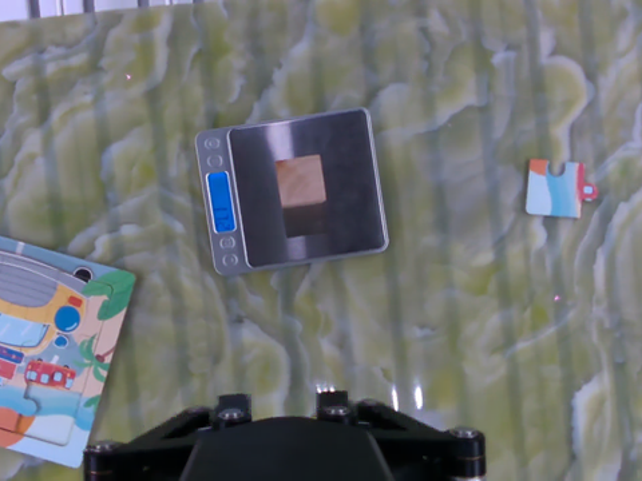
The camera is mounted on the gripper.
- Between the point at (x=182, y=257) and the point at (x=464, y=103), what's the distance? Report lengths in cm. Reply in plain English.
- About 23.8 cm apart.
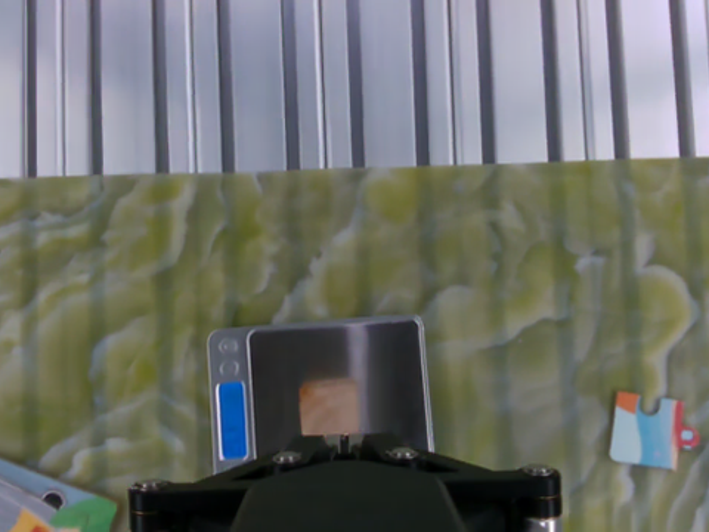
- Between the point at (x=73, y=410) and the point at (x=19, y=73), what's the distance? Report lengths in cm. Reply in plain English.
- About 21.0 cm apart.
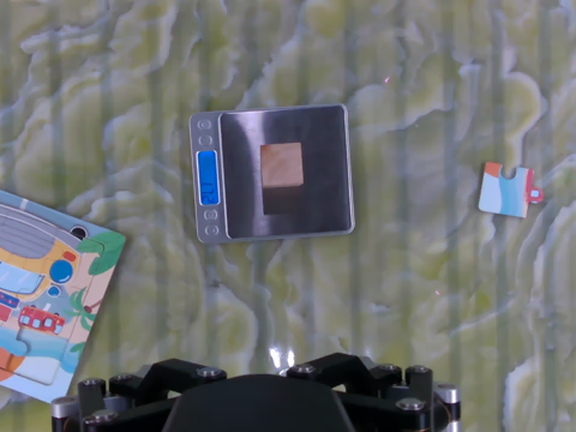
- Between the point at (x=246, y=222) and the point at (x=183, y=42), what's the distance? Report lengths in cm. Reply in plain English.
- About 15.7 cm apart.
